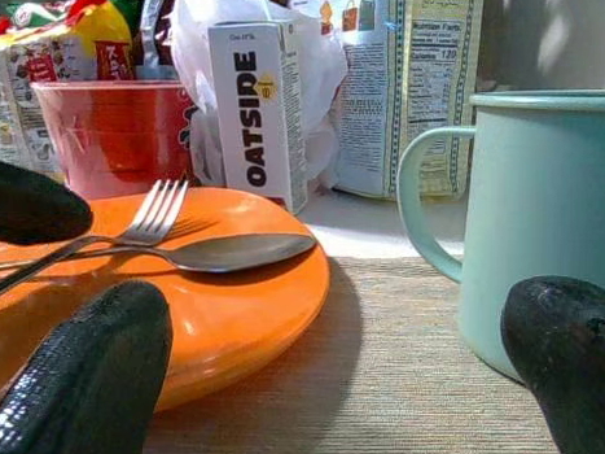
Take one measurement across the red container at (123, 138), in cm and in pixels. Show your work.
Physical size ≈ 9.1 cm
Opposite edges: (54, 141), (187, 137)
Apparent size = √((187 − 54)² + (141 − 137)²) = 133 px
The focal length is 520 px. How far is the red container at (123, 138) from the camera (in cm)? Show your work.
Depth = focal length × physical size / apparent size = 520 × 9.1 / 133 = 35.6 cm
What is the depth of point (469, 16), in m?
0.327
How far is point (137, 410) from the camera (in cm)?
8.2
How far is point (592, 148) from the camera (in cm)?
12.0
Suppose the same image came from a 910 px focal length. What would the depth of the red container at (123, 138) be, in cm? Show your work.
Depth = focal length × physical size / apparent size = 910 × 9.1 / 133 = 62.3 cm
